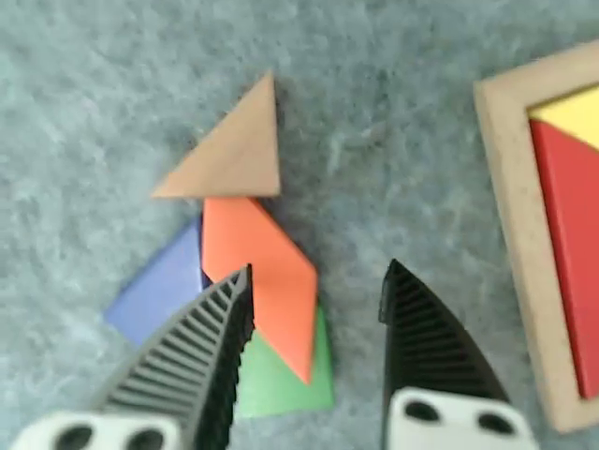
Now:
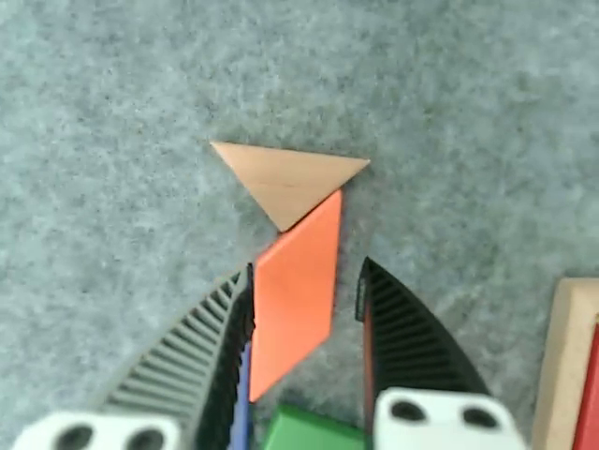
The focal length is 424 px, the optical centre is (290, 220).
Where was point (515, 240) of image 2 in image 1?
[403, 59]
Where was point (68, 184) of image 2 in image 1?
out of view
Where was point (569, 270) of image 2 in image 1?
[482, 68]
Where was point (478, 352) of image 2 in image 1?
[411, 200]
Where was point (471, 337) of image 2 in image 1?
[396, 188]
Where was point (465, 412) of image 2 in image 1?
on the gripper
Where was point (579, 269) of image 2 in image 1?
[494, 63]
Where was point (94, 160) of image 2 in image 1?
out of view
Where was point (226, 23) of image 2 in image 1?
out of view
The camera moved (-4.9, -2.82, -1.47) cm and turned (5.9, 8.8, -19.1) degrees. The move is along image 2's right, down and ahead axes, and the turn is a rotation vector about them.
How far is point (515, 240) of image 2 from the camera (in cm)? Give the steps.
Same point in image 1: (403, 59)
Lens distortion: small
Corrected for the turn = (403, 59) rotated by (-5.9, -8.8, 19.1) degrees = (371, 143)
Disparity in x = 371 - 515 = -144 px
Pixels from centre = 371 - 290 = 81 px
Depth = (focal length * move right - pixels from centre * move ahead) / disparity = (424 * (-4.9) - 81 * (-1.47)) / (-144) = (-2077.6 - (-119.07)) / (-144) = -1958.53 / (-144) = 13.6 cm
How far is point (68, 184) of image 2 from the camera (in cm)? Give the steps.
Same point in image 1: out of view, so can't triangulate
Depth ~ 12.6 cm
